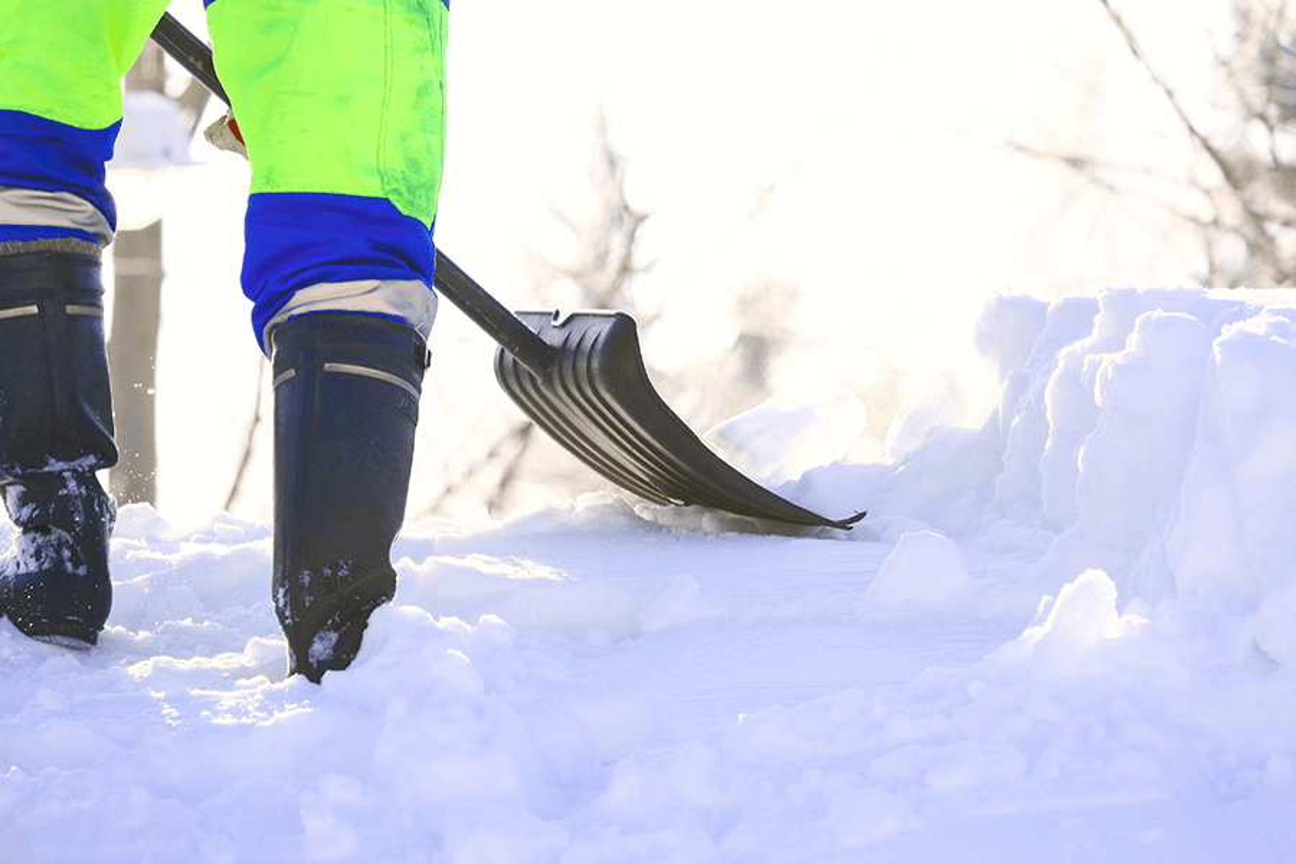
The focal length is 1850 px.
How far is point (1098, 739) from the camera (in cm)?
126.4
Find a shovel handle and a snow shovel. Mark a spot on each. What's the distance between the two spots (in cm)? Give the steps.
Shovel handle: pixel (444, 265), depth ≈ 194.4 cm
Snow shovel: pixel (579, 382), depth ≈ 206.3 cm
Gap in the image plane ≈ 18.2 cm
Depth gap = 206.3 − 194.4 = 11.9 cm
Total distance = √(gap in the image plane² + depth gap²) = √(18.2² + 11.9²) = 21.7 cm
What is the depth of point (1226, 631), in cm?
135.5
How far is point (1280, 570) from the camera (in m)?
1.365
